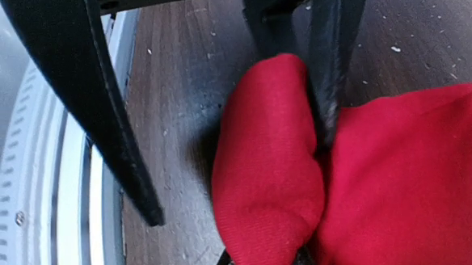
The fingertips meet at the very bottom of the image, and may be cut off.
Aligning the claw with the red fabric @ (419, 199) in the gripper frame takes 5.5 centimetres right and 2.1 centimetres up.
